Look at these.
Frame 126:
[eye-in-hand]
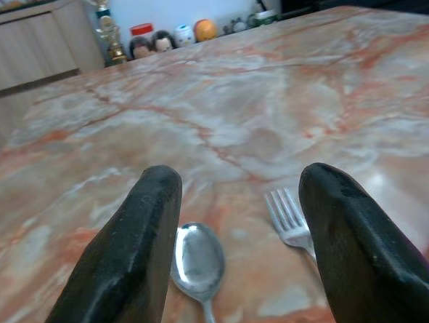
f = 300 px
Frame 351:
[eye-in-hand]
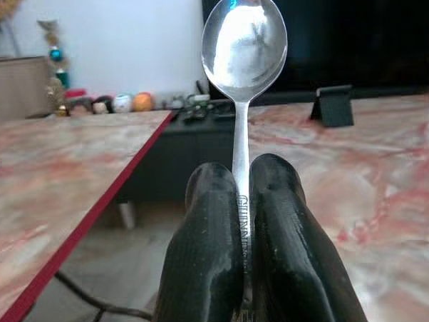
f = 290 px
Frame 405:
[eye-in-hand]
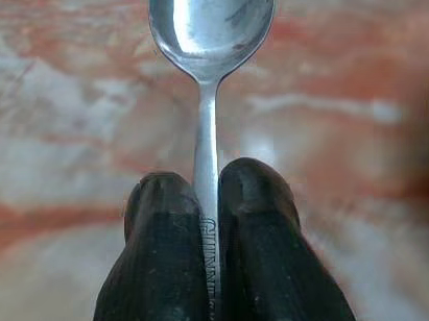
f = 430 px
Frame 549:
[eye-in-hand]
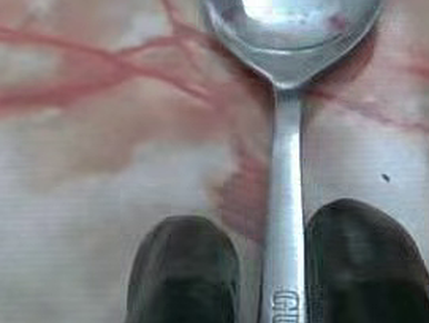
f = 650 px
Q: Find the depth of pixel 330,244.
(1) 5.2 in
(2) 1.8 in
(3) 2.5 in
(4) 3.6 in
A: (4)
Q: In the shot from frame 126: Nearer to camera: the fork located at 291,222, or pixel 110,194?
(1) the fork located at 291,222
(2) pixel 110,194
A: (1)
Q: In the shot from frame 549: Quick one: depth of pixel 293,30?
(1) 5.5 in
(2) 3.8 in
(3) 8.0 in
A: (1)
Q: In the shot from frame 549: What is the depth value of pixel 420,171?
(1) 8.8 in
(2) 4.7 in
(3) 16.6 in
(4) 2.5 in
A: (2)
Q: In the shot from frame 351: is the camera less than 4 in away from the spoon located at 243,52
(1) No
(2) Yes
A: (1)
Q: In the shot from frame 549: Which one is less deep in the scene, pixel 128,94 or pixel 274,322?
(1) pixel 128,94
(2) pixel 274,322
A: (2)
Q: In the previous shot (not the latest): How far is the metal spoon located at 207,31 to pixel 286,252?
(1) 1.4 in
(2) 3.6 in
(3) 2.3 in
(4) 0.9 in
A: (2)
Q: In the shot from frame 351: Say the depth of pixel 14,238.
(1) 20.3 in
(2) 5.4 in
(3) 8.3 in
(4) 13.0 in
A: (4)
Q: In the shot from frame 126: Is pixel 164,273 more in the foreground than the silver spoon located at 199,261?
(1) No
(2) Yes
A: (2)
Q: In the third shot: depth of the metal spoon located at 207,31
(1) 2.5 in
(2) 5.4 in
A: (2)
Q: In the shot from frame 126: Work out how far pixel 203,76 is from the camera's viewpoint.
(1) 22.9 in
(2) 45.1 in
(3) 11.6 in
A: (1)
